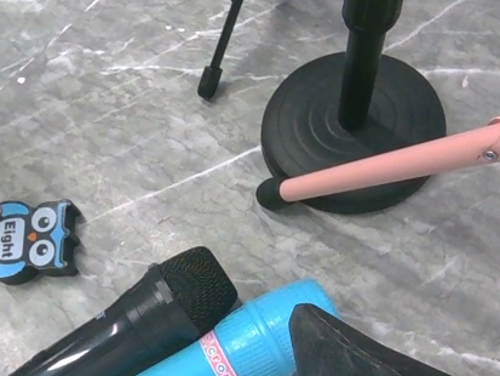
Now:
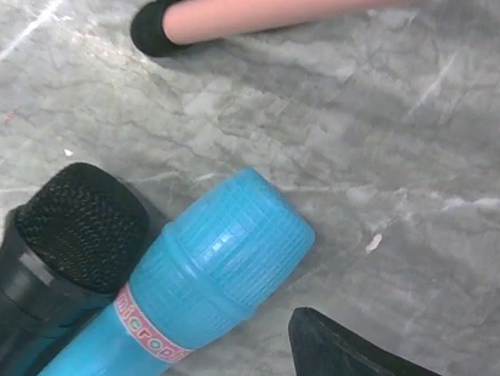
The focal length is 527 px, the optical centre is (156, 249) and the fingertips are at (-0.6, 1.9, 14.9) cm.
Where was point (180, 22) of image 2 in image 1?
[290, 186]
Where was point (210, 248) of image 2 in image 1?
[277, 313]
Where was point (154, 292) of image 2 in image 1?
[232, 334]
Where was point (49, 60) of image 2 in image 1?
[200, 195]
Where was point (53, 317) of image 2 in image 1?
[161, 333]
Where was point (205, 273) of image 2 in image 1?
[270, 330]
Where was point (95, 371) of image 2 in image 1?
out of view
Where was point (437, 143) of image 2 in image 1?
[439, 308]
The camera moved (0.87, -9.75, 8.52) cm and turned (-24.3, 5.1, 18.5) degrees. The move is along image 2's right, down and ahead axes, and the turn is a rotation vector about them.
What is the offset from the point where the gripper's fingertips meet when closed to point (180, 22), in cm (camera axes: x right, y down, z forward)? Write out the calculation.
Same point in image 1: (290, 186)
Lens distortion: small
Corrected for the turn = (290, 186) rotated by (24.3, -5.1, -18.5) degrees = (189, -102)
Disparity in y = -102 − 22 = -124 px
Pixels from centre = -102 − 249 = -351 px
Depth = (focal length × move down − pixels from centre × move ahead) / disparity = (527 × (-9.75) − (-351) × 8.52) / (-124) = (-5138.25 − (-2990.52)) / (-124) = -2147.73 / (-124) = 17.3 cm
Right of the camera = (x − centre x) × depth / focal length = (180 − 156) × 17.3 / 527 = 0.8 cm
Down from the camera = (y − centre y) × depth / focal length = (22 − 249) × 17.3 / 527 = -7.5 cm
From the fingertips = (right, down, depth) − fingertips = (0.8, -7.5, 17.3) − (-0.6, 1.9, 14.9) = (1.4, -9.4, 2.4) cm
Between the fingers? no
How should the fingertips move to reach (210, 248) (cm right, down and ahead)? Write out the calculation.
Same point in image 1: (277, 313)
Lens distortion: small
Corrected for the turn = (277, 313) rotated by (24.3, -5.1, -18.5) degrees = (211, 52)
Disparity in y = 52 − 248 = -196 px
Pixels from centre = 52 − 249 = -197 px
Depth = (focal length × move down − pixels from centre × move ahead) / disparity = (527 × (-9.75) − (-197) × 8.52) / (-196) = (-5138.25 − (-1678.44)) / (-196) = -3459.81 / (-196) = 17.7 cm
Right of the camera = (x − centre x) × depth / focal length = (210 − 156) × 17.7 / 527 = 1.8 cm
Down from the camera = (y − centre y) × depth / focal length = (248 − 249) × 17.7 / 527 = 0.0 cm
From the fingertips = (right, down, depth) − fingertips = (1.8, 0.0, 17.7) − (-0.6, 1.9, 14.9) = (2.4, -1.9, 2.8) cm
Between the fingers? no
